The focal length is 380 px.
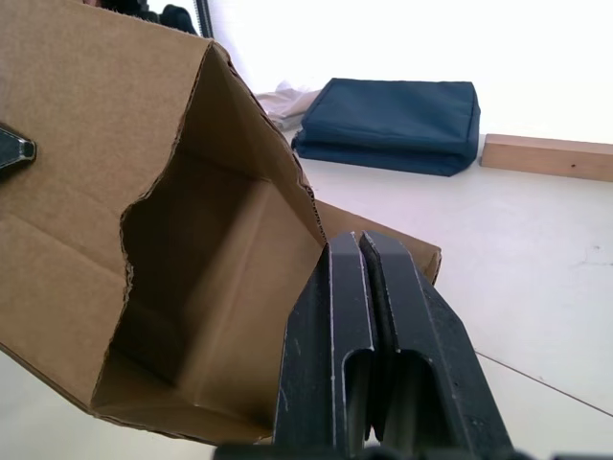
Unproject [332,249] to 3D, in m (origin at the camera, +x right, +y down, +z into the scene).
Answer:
(0.006, 0.005, 0.079)

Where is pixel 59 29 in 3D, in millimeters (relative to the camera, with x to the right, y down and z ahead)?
(-67, -54, 101)

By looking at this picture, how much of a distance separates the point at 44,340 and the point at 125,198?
0.145ft

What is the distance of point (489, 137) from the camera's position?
1.629ft

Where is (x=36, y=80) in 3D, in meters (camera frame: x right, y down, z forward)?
(-0.074, -0.041, 0.103)

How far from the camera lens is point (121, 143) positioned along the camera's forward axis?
0.304 feet

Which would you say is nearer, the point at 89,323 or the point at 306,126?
the point at 89,323

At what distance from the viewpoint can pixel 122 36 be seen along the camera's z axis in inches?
3.70

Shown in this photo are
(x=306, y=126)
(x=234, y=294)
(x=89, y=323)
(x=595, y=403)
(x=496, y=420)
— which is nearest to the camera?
(x=496, y=420)

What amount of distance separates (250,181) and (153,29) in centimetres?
6.6

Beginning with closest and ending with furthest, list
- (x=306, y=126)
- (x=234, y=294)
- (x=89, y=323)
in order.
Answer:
(x=89, y=323) → (x=234, y=294) → (x=306, y=126)

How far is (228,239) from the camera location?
0.479 ft

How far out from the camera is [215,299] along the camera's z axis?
0.144 metres

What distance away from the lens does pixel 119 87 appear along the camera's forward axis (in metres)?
0.094

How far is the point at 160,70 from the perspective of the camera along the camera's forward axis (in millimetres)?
89

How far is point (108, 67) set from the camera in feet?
0.312

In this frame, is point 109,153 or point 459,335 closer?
point 459,335

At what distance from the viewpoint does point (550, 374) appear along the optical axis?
0.248 metres

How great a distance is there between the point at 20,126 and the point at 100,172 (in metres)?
0.033

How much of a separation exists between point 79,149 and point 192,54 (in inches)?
1.60

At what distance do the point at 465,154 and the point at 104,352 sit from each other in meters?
0.485

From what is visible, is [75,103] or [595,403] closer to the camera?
[75,103]

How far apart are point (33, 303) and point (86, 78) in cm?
6.1
